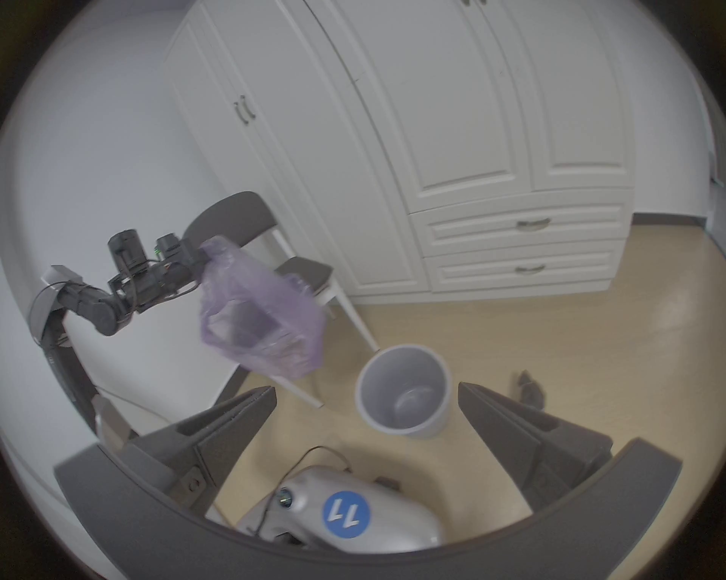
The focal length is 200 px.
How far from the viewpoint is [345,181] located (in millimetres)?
614

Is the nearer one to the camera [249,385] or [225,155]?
[225,155]

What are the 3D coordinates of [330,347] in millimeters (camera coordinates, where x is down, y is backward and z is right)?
(286, -948, -161)

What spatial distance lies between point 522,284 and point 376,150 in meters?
0.71

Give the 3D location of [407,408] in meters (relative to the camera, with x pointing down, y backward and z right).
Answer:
(0.392, -0.587, 0.149)

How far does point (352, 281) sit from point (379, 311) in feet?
0.68

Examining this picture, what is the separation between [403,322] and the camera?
34.64 inches

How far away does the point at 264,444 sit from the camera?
655 mm

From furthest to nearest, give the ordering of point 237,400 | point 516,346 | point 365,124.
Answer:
1. point 516,346
2. point 365,124
3. point 237,400

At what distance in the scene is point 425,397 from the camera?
1.891 ft

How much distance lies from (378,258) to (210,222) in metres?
0.70

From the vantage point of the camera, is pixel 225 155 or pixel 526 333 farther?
pixel 225 155

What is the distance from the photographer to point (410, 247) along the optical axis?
718mm

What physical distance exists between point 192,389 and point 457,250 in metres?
1.39

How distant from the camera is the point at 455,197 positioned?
1.737 ft

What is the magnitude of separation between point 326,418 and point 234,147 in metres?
1.17

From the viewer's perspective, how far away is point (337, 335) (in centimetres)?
99.1

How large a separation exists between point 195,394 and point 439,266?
134.2cm

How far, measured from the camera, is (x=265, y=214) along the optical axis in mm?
729

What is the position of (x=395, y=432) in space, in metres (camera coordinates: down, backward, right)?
(0.289, -0.343, 0.067)

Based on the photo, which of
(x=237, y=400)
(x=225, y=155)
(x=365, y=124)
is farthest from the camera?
(x=225, y=155)

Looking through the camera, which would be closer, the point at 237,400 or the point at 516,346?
the point at 237,400

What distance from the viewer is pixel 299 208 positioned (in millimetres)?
755
